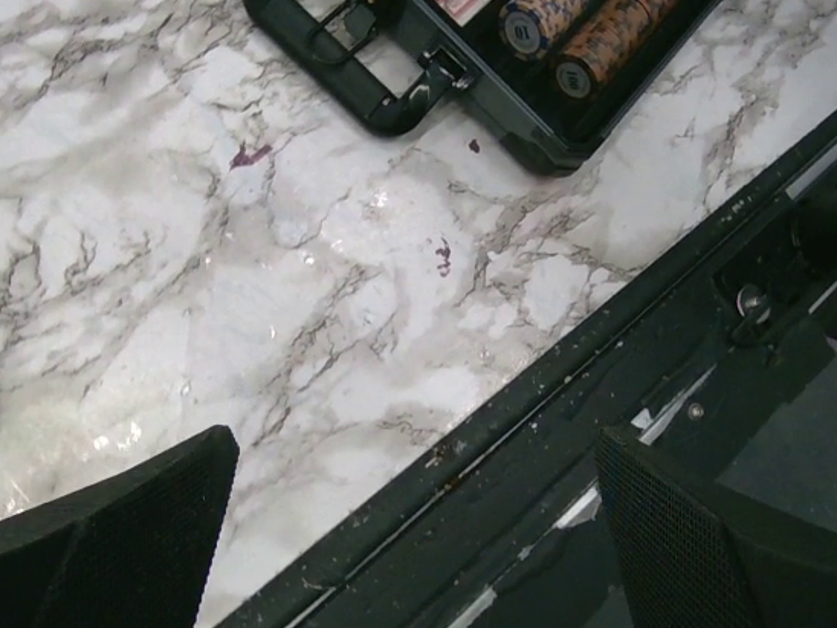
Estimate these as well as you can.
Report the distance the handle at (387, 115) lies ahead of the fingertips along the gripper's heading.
Roughly 27.3 centimeters ahead of the tips.
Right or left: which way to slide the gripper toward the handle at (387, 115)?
The handle at (387, 115)? left.
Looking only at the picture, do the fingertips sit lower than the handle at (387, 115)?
Yes.
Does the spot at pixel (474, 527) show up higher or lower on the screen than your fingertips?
The spot at pixel (474, 527) is lower in the camera image.
